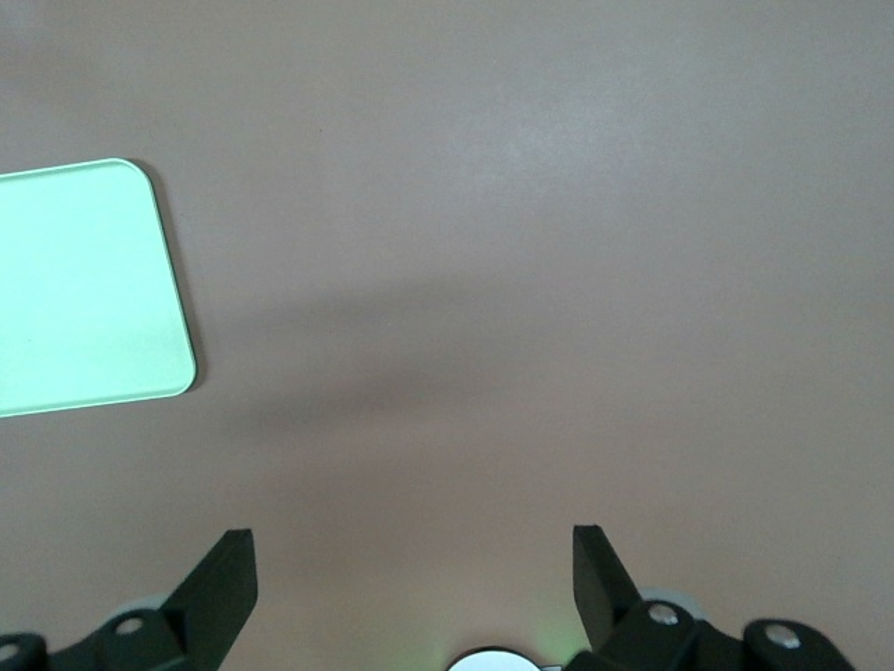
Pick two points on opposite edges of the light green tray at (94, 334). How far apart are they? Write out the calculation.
Real span ≈ 26.7 cm
Opposite edges: (70, 165), (99, 402)
Span in pixels = sqrt((99 - 70)^2 + (402 - 165)^2) = 239 px
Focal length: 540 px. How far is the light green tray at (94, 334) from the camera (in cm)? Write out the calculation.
Distance from the camera = focal length * real span / span in pixels = 540 * 26.7 / 239 = 60.3 cm
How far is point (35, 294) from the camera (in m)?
0.605
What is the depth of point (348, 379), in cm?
62.3
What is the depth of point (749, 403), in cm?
61.3
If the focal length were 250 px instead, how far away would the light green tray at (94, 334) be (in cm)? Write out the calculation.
Distance from the camera = focal length * real span / span in pixels = 250 * 26.7 / 239 = 27.9 cm
